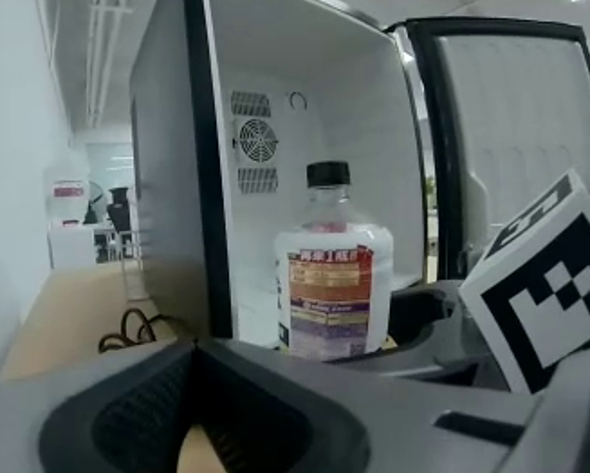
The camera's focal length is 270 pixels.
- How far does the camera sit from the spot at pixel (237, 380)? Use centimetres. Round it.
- 8 cm
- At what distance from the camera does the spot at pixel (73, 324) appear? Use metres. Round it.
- 0.36 m
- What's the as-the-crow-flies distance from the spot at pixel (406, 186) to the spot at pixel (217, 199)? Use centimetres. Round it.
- 37 cm
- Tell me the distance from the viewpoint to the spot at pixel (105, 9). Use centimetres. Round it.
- 146 cm
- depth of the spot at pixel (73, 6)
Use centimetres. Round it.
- 165 cm
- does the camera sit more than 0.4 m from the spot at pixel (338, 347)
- no
